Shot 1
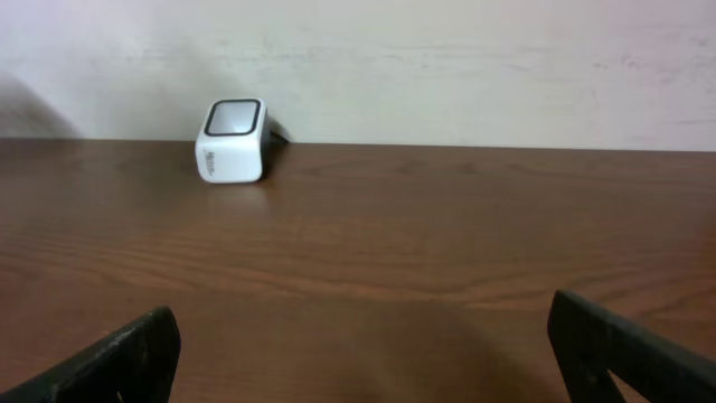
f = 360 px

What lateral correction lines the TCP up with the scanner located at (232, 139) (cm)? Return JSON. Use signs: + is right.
{"right_cm": -16.1}
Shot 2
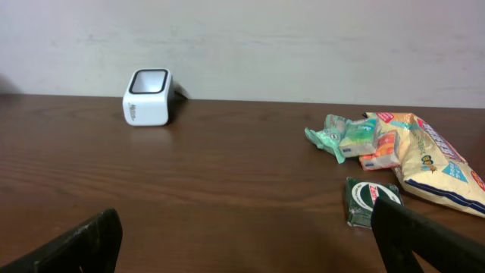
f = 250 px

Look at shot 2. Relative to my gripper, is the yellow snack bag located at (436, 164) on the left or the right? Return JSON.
{"estimate": "right"}
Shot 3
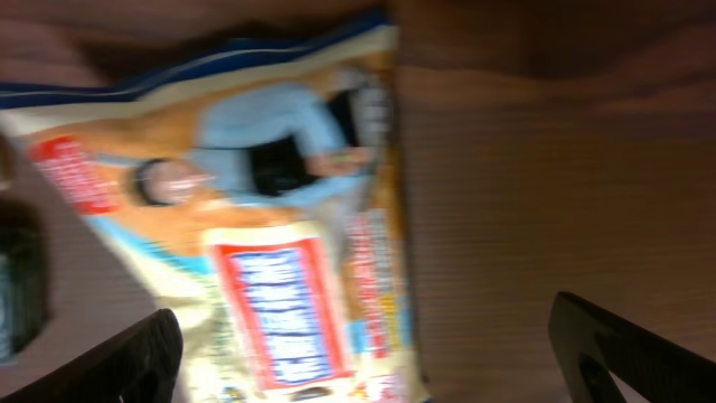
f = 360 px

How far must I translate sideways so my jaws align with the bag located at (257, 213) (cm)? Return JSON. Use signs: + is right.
{"right_cm": -3.5}
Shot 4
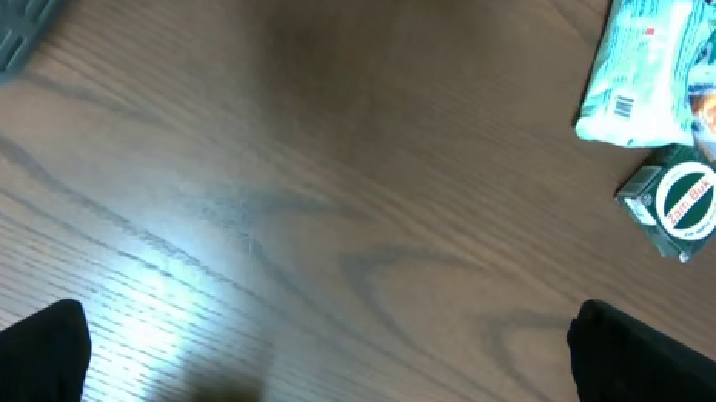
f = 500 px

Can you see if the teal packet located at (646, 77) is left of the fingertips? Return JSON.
{"estimate": false}
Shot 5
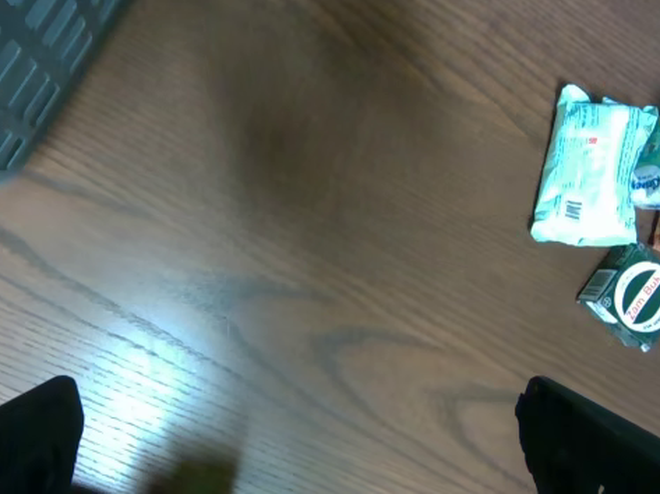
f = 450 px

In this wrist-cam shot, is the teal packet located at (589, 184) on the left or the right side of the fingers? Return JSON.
{"estimate": "right"}
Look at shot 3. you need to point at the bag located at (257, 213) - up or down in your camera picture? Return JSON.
{"estimate": "up"}
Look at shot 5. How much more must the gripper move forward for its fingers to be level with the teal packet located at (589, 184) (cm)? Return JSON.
{"estimate_cm": 25.5}
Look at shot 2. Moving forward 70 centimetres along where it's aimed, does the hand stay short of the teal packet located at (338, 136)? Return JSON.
{"estimate": false}
